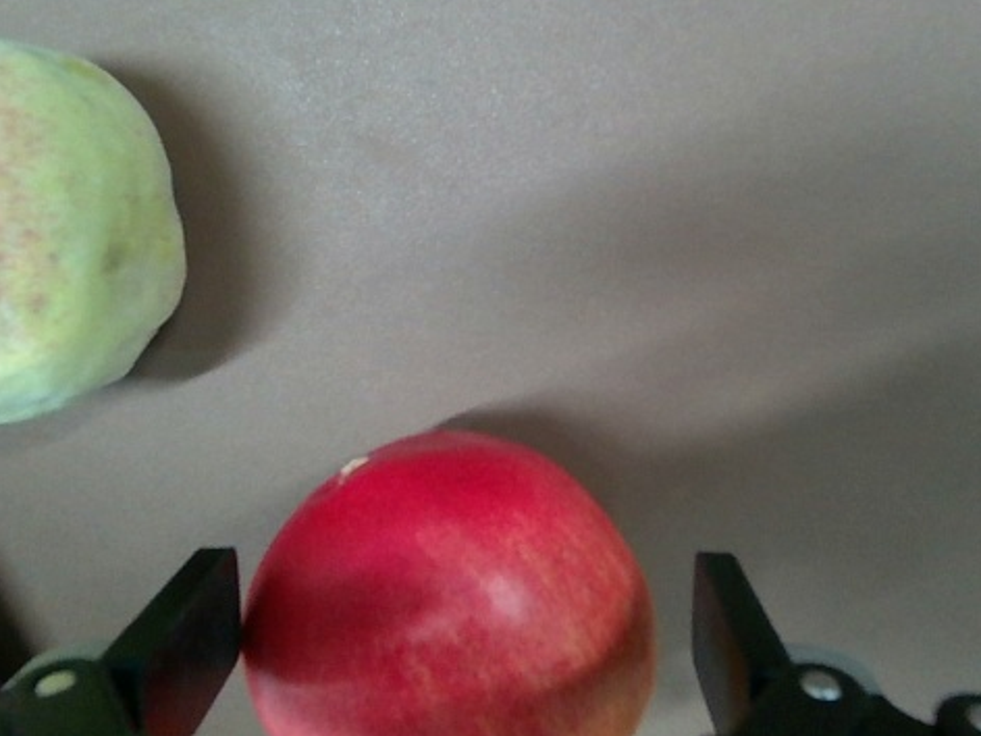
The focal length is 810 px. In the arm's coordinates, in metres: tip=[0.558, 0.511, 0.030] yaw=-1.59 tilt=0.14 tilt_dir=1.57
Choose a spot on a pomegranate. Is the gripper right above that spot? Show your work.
Pomegranate: at (447, 603)
Spot straight below the gripper: (476, 572)
Error right in the picture ≈ 0.002 m
Error up in the picture ≈ 0.011 m, after correcting for the viewing angle (in raw pixels, the point is below the landing spot)
Picture right, in the arm's axes = (cos(yaw), sin(yaw)) = (cos(-1.59), sin(-1.59)) = (-0.019, -1.000)
Picture up, in the arm's axes = (-sin(yaw), cos(yaw)) = (1.000, -0.019)
Move = error right × picture right + error up × picture up = 0.002 × (-0.019, -1.000) + 0.011 × (1.000, -0.019) = (0.011, -0.002) m
Goal = tip + move = (0.558, 0.511) + (0.011, -0.002) = (0.569, 0.509) m
Distance to move = √(0.011² + (-0.002)²) = 0.011 m
Lined up (within 0.02 m)? 0.011 < 0.02, so yes
